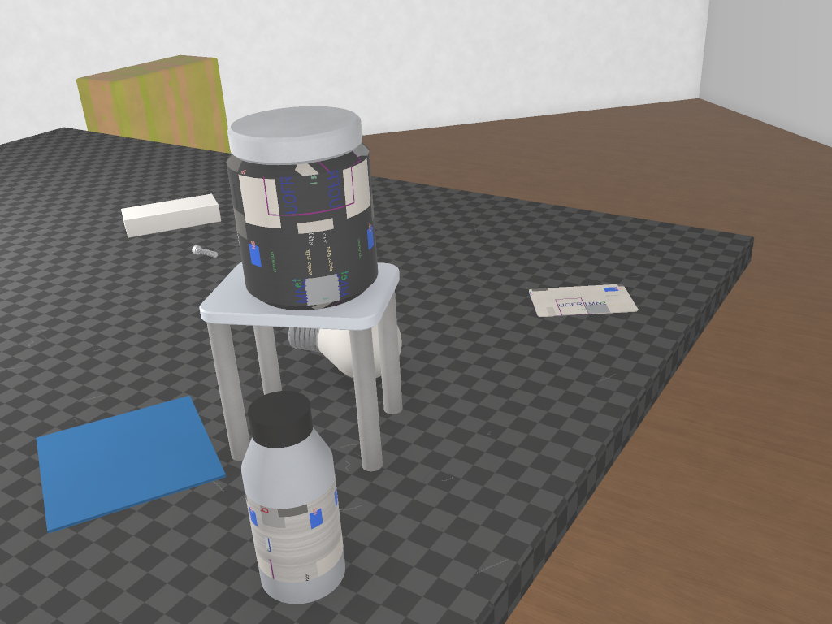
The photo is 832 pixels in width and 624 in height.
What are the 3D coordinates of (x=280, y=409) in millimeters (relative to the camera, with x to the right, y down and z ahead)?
(-65, 47, 391)

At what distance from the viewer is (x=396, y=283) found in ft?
1.692

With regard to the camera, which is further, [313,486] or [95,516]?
[95,516]

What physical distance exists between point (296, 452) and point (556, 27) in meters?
3.997

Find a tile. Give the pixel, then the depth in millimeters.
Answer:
(124, 462), 532 millimeters

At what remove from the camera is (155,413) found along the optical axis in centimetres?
58.3

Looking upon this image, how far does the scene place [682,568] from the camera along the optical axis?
1.384 meters

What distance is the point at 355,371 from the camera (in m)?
0.484

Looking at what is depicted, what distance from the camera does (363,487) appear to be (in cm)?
50.2

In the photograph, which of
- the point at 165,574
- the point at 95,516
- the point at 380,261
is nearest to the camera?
the point at 165,574

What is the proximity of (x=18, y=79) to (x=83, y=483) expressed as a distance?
11.713ft

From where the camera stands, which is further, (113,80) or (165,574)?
(113,80)

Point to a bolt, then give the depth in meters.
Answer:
(203, 251), 0.842 meters

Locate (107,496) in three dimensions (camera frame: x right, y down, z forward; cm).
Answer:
(-19.0, 11.4, 50.3)

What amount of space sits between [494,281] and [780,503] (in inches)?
41.07

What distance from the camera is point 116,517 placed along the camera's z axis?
0.487 m

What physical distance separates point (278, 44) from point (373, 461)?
3.544m

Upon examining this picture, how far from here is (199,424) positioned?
568mm

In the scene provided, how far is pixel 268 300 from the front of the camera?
1.556 ft
